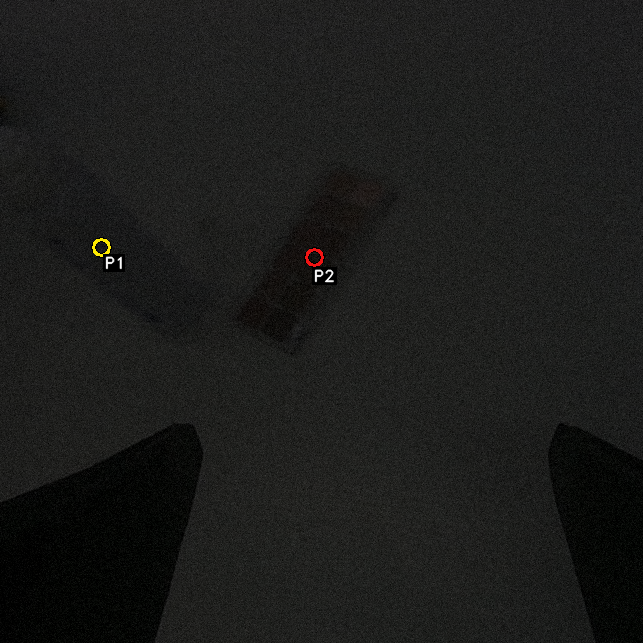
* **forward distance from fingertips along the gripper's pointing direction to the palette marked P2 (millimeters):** 208
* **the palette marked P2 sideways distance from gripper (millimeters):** 37 to the left
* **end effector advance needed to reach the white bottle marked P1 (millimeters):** 155
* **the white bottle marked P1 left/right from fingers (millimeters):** 139 to the left
